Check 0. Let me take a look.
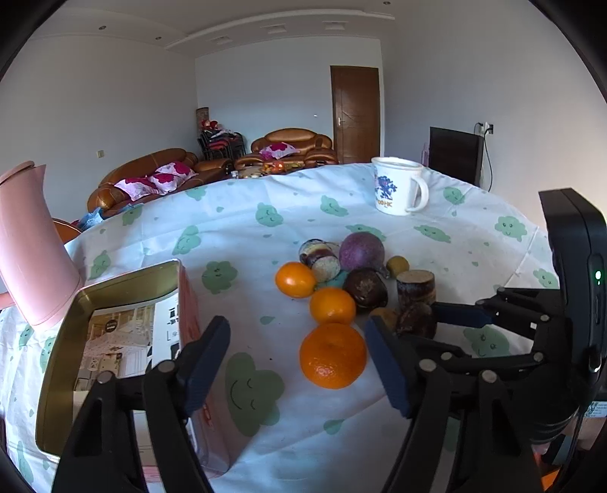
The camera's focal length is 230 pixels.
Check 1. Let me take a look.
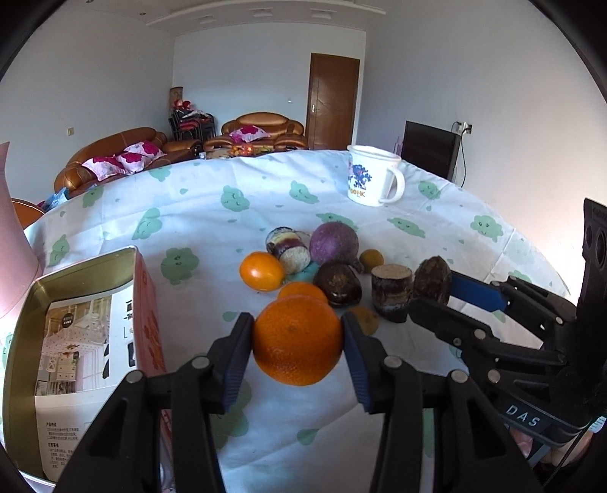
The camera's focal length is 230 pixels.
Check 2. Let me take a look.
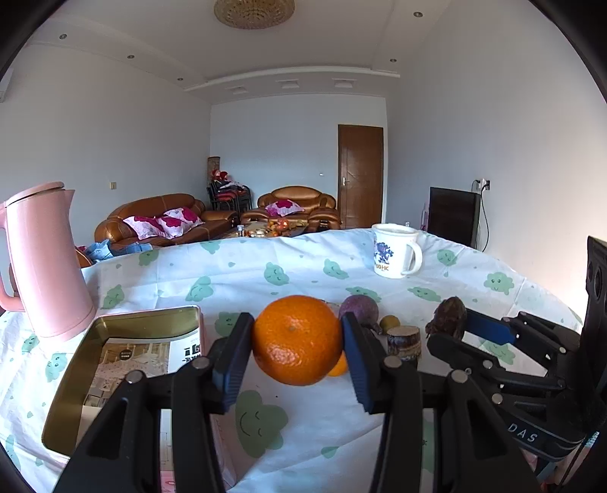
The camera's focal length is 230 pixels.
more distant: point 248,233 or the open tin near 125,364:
point 248,233
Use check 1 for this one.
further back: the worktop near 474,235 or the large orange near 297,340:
worktop
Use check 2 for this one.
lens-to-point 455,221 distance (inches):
55
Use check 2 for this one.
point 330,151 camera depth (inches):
156
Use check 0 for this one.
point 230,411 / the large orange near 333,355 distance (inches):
3
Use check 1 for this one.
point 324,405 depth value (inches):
5
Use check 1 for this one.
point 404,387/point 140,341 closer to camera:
point 404,387
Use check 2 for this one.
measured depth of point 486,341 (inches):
9
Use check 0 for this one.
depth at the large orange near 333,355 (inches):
5
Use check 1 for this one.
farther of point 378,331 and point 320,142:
point 320,142
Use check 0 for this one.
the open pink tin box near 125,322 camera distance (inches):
8
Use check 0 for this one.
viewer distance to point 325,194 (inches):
17
